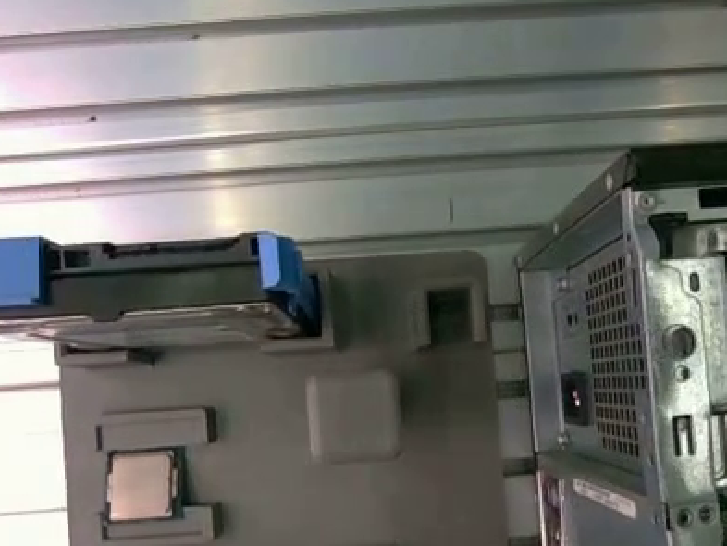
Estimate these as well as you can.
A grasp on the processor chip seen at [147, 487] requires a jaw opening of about 33 millimeters.
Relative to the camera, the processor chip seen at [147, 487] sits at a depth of 355 millimeters.
